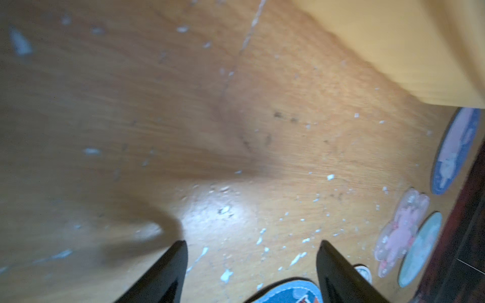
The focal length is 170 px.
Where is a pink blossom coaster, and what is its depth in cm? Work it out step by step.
Position in the image: (398, 234)
Edge pixels: (379, 266), (423, 194)
Size in the image = √((423 - 379)² + (266 - 194)²) = 84 px
Actual size ≈ 14.4 cm
Depth = focal length × actual size / size in the image = 170 × 14.4 / 84 = 29.1 cm
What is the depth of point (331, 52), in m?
0.120
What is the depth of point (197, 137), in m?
0.092
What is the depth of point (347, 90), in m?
0.139
